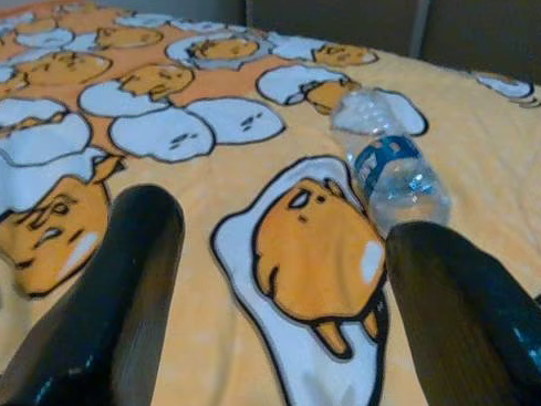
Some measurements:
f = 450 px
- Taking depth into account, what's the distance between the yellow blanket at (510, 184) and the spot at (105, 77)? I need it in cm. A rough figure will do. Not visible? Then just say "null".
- 55cm
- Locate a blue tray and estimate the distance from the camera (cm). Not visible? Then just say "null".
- null
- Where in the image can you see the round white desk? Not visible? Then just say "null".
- null
